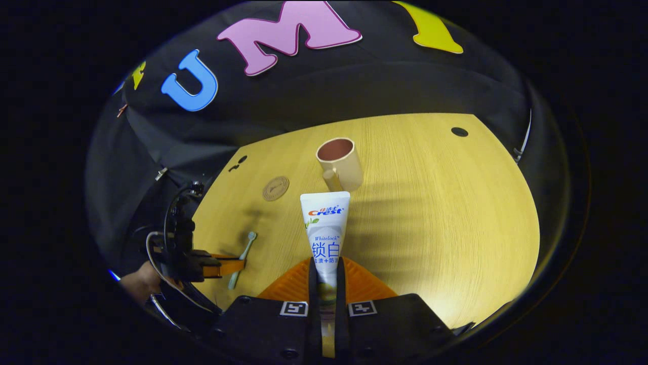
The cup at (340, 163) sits 28.7 centimetres from the camera.
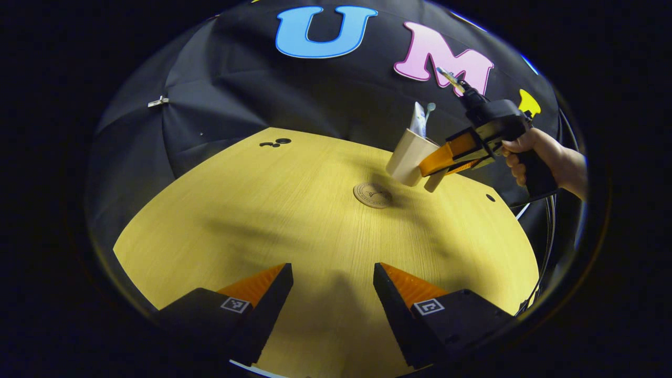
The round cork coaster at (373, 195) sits 36.0 centimetres from the camera.
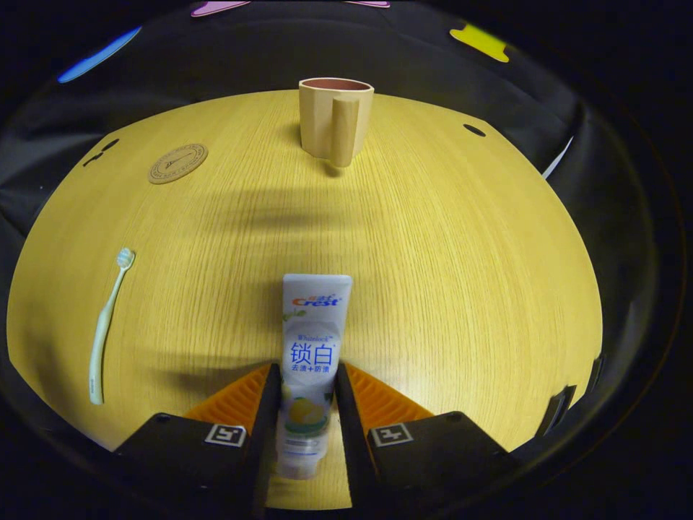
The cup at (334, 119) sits 16.2 centimetres from the camera.
